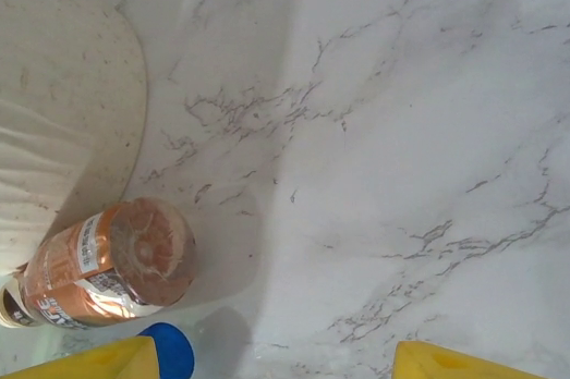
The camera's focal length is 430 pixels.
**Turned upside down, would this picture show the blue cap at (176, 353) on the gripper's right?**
yes

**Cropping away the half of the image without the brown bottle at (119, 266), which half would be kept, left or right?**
left

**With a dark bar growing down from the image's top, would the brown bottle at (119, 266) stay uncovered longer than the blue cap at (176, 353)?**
no

